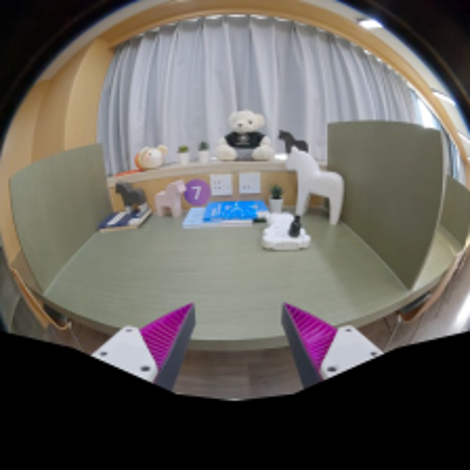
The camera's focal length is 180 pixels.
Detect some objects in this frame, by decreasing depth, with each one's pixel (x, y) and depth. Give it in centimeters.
- small potted plant: [183, 152]; 78.9 cm
- small potted plant: [204, 150]; 75.3 cm
- purple round sign: [198, 191]; 74.8 cm
- white wall socket: [221, 183]; 73.1 cm
- white wall socket: [248, 181]; 72.8 cm
- white teddy bear: [244, 143]; 72.5 cm
- black horse figurine: [286, 137]; 71.8 cm
- orange and white plush toy: [147, 158]; 71.4 cm
- small potted plant: [275, 202]; 70.2 cm
- blue book: [217, 210]; 68.6 cm
- pink horse figurine: [171, 198]; 68.4 cm
- black horse figurine: [131, 196]; 67.4 cm
- blue book: [116, 221]; 65.9 cm
- white horse figurine: [311, 179]; 60.2 cm
- white game controller: [275, 236]; 48.1 cm

